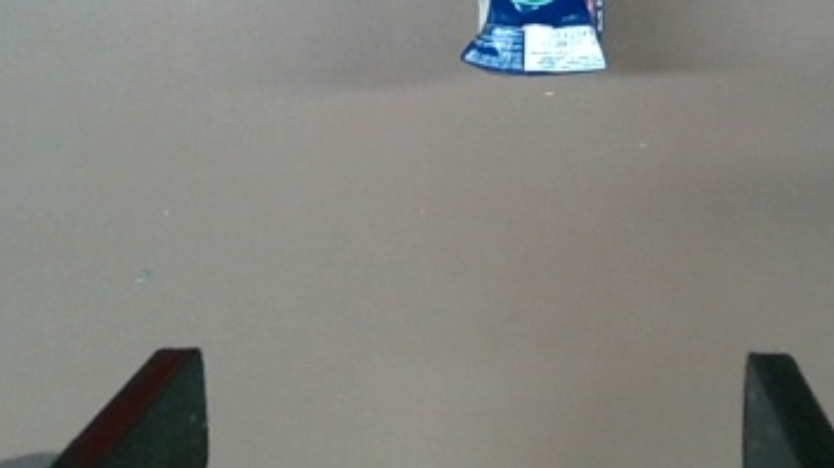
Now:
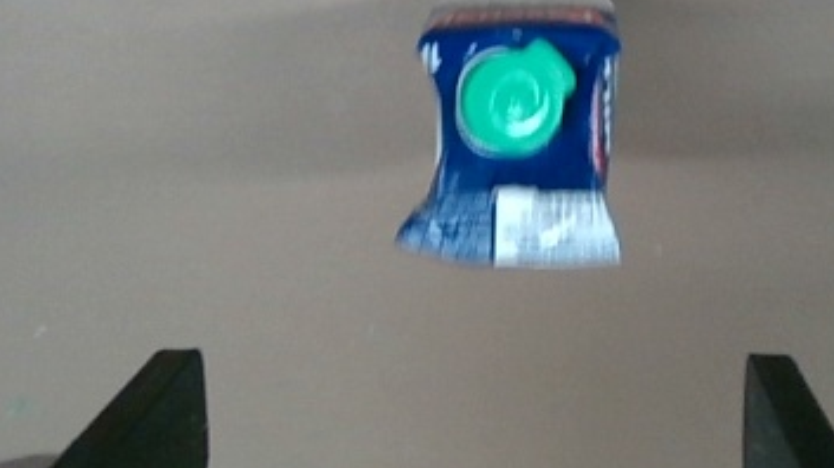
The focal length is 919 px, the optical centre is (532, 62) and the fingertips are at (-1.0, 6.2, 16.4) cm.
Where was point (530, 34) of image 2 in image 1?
out of view
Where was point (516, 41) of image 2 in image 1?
out of view
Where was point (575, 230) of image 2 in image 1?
[576, 50]
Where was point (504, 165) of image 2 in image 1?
[530, 10]
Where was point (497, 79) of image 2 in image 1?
out of view
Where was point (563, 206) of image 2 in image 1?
[568, 37]
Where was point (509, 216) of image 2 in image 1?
[533, 43]
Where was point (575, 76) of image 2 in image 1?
out of view
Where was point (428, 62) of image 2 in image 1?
out of view
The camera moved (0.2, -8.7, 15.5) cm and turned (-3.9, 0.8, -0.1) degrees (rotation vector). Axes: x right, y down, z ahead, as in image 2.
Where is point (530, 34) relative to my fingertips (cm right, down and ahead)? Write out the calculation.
Same point in image 1: out of view, so can't triangulate
Depth: about 28.5 cm
Right of the camera = (x - centre x) * depth / focal length = (530 - 532) * 28.5 / 919 = -0.1 cm
Down from the camera = (y - centre y) * depth / focal length = (34 - 62) * 28.5 / 919 = -0.9 cm
Offset = (right, down, depth) - fingertips = (-0.1, -0.9, 28.5) - (-1.0, 6.2, 16.4) = (0.9, -7.1, 12.1) cm
Would the fingertips close on that exact spot? no
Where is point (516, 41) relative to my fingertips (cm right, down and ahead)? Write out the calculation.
Same point in image 1: out of view, so can't triangulate
Depth: about 28.3 cm
Right of the camera = (x - centre x) * depth / focal length = (516 - 532) * 28.3 / 919 = -0.5 cm
Down from the camera = (y - centre y) * depth / focal length = (41 - 62) * 28.3 / 919 = -0.6 cm
Offset = (right, down, depth) - fingertips = (-0.5, -0.6, 28.3) - (-1.0, 6.2, 16.4) = (0.5, -6.8, 11.9) cm
Would the fingertips close on that exact spot? no
